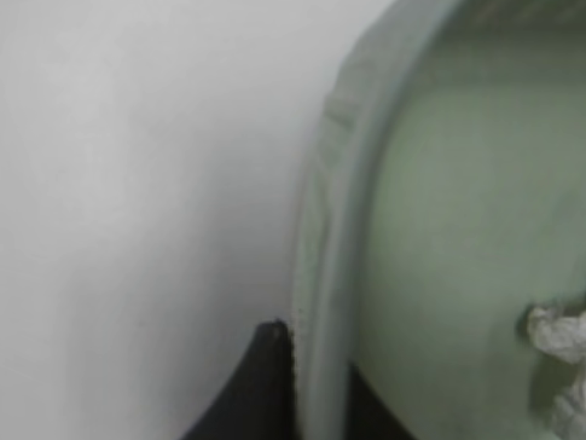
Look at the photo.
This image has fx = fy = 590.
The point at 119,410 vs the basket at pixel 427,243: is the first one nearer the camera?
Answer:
no
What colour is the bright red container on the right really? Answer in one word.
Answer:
Green
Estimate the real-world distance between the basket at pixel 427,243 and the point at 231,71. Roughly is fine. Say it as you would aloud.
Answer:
nine centimetres
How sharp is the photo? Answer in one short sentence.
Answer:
The photo is soft and blurry.
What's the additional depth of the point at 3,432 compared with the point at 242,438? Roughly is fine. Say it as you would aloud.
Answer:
thirteen centimetres
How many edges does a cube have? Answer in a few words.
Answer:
Twelve edges
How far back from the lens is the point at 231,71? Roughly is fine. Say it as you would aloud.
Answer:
twenty-one centimetres
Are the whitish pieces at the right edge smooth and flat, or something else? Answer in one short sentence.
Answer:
They are crumpled.
